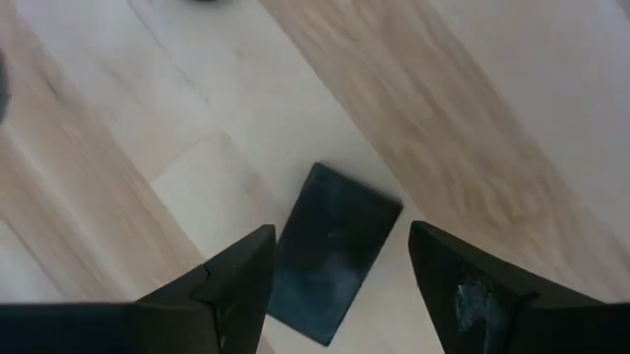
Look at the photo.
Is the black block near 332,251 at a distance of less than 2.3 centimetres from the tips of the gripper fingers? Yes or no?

yes

